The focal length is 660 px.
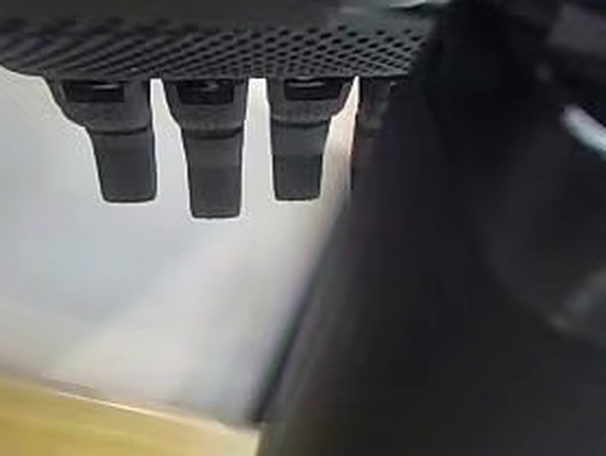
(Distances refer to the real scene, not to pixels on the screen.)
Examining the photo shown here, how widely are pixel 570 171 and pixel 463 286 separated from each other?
0.046 ft

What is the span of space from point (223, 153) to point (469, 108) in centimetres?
10.7

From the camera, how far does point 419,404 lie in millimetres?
66

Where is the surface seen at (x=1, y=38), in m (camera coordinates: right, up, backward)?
(-0.033, 0.021, -0.069)

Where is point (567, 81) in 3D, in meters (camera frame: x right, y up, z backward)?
(0.023, 0.013, -0.057)

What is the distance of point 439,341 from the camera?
6.3cm

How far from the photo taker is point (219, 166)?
16.2 cm

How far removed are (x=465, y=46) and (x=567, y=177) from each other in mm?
14

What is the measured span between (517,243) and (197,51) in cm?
4.6

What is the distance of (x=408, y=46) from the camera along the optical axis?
7.8 cm

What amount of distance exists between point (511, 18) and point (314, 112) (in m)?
0.076

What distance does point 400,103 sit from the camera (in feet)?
0.205

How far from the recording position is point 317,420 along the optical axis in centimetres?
7.6

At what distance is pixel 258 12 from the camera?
62mm

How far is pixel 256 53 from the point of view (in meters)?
0.082

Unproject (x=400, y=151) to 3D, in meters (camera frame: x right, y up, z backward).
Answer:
(0.009, 0.007, -0.062)

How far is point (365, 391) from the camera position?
0.070 meters
